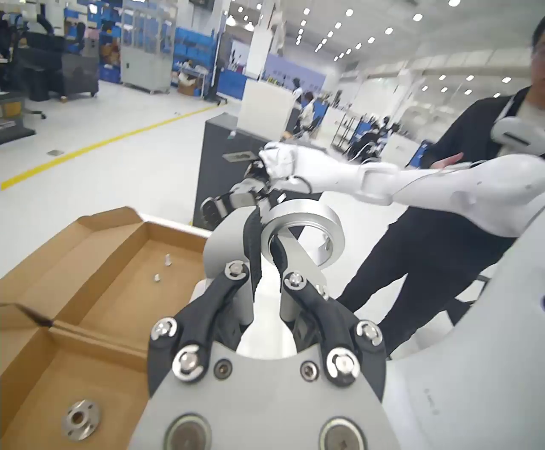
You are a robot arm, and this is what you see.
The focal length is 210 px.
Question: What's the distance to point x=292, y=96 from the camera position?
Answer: 3.4 ft.

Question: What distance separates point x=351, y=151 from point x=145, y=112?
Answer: 16.2 ft.

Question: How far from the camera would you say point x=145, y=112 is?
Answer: 12.3 ft.

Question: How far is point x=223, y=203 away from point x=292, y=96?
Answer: 3.0 ft.

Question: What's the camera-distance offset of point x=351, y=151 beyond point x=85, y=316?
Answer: 16.7 ft.

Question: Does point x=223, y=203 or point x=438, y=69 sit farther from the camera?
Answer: Point x=438, y=69.

